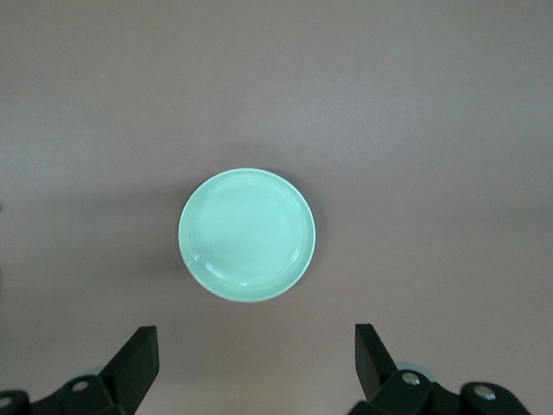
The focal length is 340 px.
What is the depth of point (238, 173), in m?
0.48
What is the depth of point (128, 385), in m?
0.12
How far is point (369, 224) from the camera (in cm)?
51.0
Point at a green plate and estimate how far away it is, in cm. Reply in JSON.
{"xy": [246, 226], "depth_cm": 50.5}
